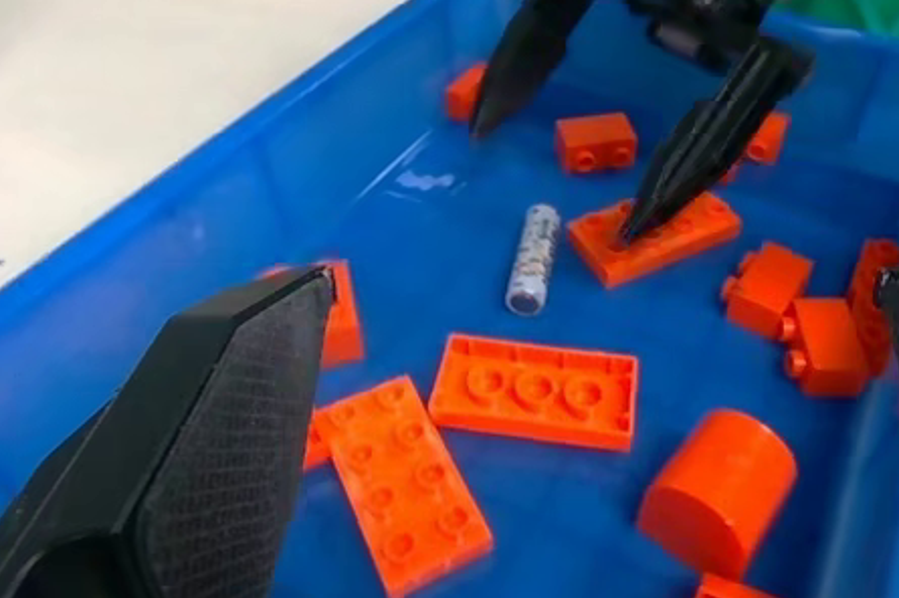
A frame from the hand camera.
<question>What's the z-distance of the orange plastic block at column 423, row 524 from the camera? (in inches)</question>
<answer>8.3</answer>
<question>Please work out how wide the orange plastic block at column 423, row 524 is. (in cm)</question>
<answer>3.0</answer>
